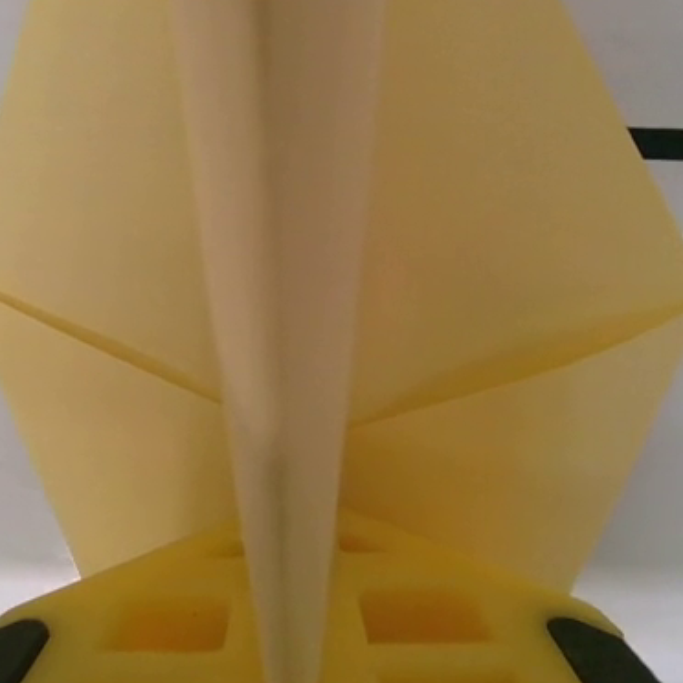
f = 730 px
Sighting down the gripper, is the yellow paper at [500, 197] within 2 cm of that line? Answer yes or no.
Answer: no
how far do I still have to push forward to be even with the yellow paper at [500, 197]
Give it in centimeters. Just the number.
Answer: 1.2
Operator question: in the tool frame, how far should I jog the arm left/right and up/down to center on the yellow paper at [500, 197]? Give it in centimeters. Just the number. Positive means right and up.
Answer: 2.4, 4.3
